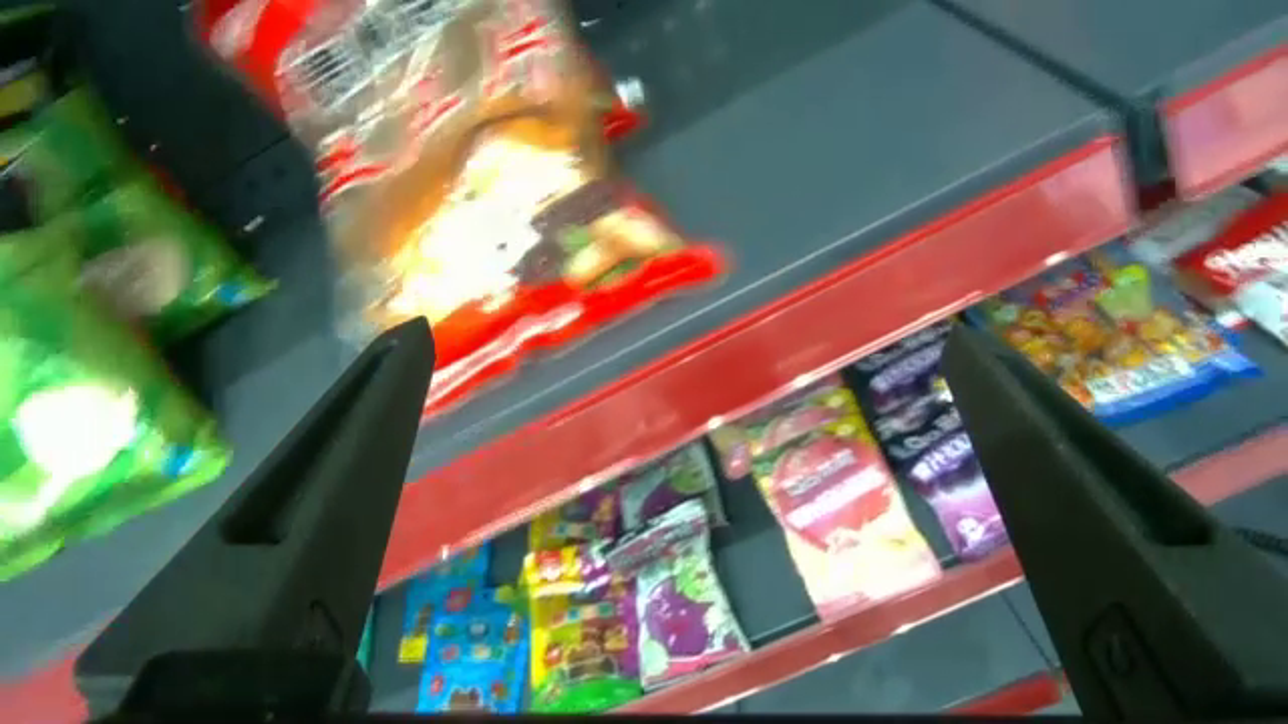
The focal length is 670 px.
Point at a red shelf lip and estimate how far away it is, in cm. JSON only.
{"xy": [1057, 212], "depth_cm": 25.1}
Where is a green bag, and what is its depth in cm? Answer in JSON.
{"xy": [109, 439], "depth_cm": 33.9}
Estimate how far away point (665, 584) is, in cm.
61.7
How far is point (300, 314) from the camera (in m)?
0.410
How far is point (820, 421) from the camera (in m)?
0.640
